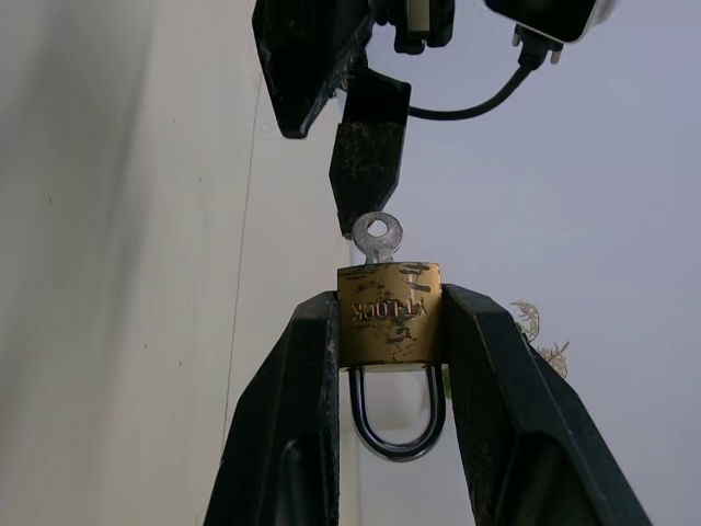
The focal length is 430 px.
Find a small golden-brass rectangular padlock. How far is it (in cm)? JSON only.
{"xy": [388, 300], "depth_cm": 9.3}
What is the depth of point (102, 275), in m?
0.189
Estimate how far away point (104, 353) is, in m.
0.185
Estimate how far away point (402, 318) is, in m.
0.092
